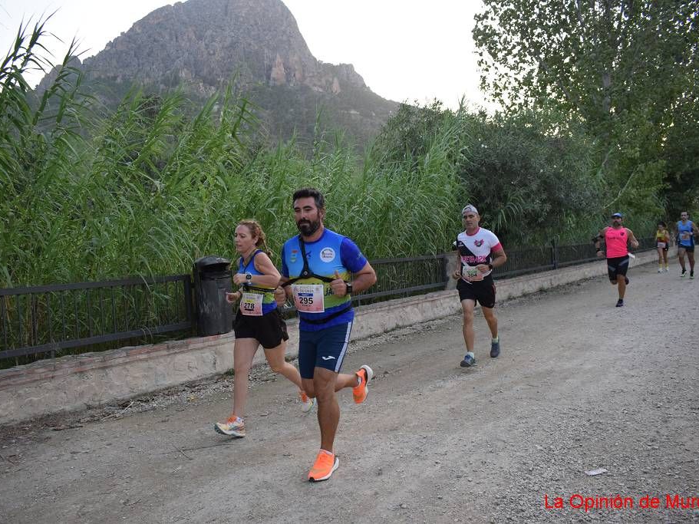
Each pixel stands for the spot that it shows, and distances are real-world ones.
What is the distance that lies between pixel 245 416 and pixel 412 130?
11382mm

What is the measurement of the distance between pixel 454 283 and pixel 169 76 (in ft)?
24.3

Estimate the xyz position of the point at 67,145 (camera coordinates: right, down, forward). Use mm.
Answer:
(-2677, -1106, 5213)

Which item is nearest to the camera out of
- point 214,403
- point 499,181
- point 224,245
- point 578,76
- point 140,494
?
point 140,494

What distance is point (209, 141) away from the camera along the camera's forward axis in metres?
6.62

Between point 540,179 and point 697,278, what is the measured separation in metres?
6.76

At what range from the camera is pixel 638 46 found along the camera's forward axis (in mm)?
26720

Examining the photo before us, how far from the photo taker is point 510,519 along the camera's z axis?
3.02m

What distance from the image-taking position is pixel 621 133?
75.2ft

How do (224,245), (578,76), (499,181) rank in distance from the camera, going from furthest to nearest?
(578,76)
(499,181)
(224,245)

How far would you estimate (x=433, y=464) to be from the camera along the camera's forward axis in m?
3.83

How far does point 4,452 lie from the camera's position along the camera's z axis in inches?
176

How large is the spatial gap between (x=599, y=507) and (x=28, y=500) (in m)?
3.55

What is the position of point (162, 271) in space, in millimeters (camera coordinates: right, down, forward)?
(-2230, 119, 6570)

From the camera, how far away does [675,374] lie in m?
5.86

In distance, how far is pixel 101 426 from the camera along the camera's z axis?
16.6 feet

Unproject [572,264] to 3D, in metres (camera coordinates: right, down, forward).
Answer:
(7.99, 0.08, 20.06)

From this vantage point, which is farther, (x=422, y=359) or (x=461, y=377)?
(x=422, y=359)

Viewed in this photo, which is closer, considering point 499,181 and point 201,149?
point 201,149

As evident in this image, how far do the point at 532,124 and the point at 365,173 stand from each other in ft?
27.6

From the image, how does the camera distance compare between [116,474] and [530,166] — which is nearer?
[116,474]

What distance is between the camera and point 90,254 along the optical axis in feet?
19.5

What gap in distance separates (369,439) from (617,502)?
1827 millimetres
